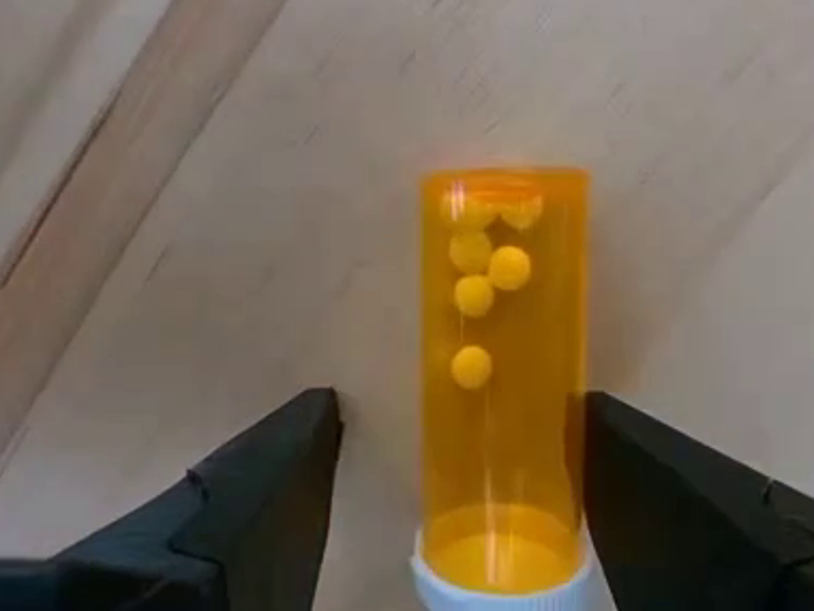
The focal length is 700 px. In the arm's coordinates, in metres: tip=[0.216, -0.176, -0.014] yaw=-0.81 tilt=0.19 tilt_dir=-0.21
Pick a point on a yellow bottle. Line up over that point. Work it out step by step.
Yellow bottle: pixel (500, 562)
Where the gripper would land: (467, 424)
Error right in the image ≈ 0.001 m
Error up in the image ≈ -0.013 m
Image right, in the arm's axes = (cos(yaw), sin(yaw)) = (cos(-0.81), sin(-0.81)) = (0.689, -0.724)
Image up, in the arm's axes = (-sin(yaw), cos(yaw)) = (0.724, 0.689)
Move = error right × image right + error up × image up = 0.001 × (0.689, -0.724) + (-0.013) × (0.724, 0.689) = (-0.009, -0.010) m
Target = tip + move = (0.216, -0.176) + (-0.009, -0.010) = (0.207, -0.186) m
Distance to move = √((-0.009)² + (-0.010)²) = 0.013 m
Lined up before the move (within 0.02 m)? 0.013 < 0.02, so yes
